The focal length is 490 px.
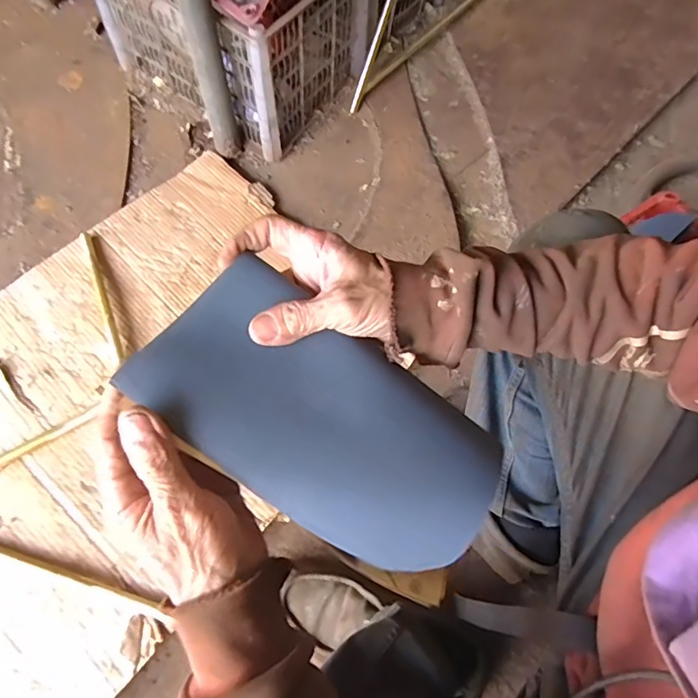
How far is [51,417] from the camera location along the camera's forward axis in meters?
0.69

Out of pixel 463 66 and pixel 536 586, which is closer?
pixel 536 586

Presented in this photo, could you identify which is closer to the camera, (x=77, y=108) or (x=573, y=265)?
(x=573, y=265)

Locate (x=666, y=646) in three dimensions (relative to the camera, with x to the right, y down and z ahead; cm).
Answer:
(13.7, 12.9, 21.2)

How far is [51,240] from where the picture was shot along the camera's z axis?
0.79 metres

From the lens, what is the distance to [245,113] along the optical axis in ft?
2.68

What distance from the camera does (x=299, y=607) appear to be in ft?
2.02

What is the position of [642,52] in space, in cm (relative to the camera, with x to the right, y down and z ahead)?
(61.2, -61.7, 102.5)

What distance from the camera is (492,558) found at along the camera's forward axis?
63.4 cm

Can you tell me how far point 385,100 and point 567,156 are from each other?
360 millimetres

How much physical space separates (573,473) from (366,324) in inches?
10.21

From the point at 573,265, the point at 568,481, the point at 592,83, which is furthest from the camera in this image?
the point at 592,83

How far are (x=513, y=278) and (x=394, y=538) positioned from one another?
0.606 feet

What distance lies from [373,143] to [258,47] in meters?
0.29

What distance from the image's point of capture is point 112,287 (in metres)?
0.77

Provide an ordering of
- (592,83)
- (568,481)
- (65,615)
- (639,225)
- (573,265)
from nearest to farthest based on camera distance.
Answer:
1. (573,265)
2. (568,481)
3. (65,615)
4. (639,225)
5. (592,83)

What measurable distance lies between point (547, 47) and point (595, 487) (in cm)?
93.5

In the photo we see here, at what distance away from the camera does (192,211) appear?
2.707ft

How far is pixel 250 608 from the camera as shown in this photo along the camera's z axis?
270mm

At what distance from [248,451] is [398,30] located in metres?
0.96

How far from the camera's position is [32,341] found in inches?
28.79

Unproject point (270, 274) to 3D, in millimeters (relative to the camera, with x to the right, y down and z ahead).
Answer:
(-55, -52, 340)

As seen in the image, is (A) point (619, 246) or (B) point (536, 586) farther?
(B) point (536, 586)
